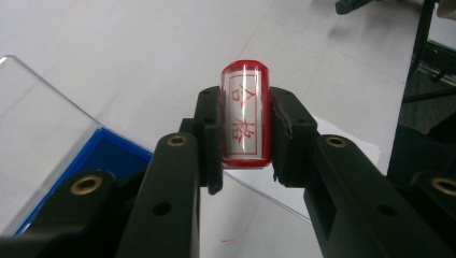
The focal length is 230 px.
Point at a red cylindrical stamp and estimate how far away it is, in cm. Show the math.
Pixel: (245, 95)
Endpoints: (246, 60), (246, 167)
Apparent size = 167 − 60 = 107 px
Physical size ≈ 4.7 cm
Distance from the camera = focal length × physical size ÷ apparent size = 230 × 4.7 ÷ 107 = 10.1 cm
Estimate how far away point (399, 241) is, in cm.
4.6
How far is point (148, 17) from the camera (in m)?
0.29
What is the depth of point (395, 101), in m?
0.28
